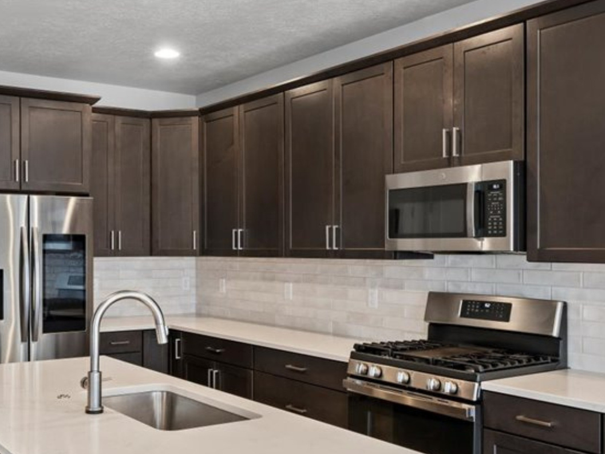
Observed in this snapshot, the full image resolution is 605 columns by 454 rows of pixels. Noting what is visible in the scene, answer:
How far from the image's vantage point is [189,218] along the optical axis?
5.40m

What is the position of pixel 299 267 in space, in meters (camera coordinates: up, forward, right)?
(-0.28, 4.98, -0.03)

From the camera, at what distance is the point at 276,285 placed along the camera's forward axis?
516 cm

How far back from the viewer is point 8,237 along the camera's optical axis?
427 cm

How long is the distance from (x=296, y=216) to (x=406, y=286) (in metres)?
0.78

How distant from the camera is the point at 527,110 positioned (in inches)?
129

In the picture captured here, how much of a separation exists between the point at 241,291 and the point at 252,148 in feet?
3.88

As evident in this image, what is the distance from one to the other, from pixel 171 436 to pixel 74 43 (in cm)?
309

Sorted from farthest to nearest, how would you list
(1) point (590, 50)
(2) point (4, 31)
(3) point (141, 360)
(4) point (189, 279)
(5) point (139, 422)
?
(4) point (189, 279) > (3) point (141, 360) > (2) point (4, 31) > (1) point (590, 50) > (5) point (139, 422)

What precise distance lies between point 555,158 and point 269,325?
99.4 inches

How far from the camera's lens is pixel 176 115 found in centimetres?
542

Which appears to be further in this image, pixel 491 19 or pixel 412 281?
pixel 412 281

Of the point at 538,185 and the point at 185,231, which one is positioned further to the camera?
the point at 185,231

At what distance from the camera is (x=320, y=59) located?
16.1 ft

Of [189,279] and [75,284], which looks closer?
[75,284]

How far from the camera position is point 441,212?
3.56 m

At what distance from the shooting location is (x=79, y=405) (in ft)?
7.76

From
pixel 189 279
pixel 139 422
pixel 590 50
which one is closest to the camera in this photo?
pixel 139 422

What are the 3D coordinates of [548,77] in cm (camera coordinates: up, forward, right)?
(61, 320, 100)

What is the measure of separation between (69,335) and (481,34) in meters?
2.99

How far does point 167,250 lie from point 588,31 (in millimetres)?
3256

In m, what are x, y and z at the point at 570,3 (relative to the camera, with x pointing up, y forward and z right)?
(0.88, 3.12, 1.05)

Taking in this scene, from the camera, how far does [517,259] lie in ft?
12.0
